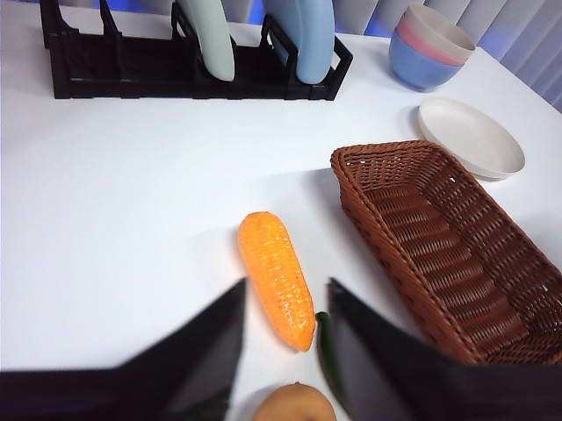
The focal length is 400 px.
**Question:** If you stood beside the camera facing the same way as the lens, which side is the basket located at (480, 291) on, left or right?
**Answer:** right

**Question:** Is the basket located at (480, 291) less or more of a hazard to an arm working on the right side of the view than to one on the left?
**Answer:** more

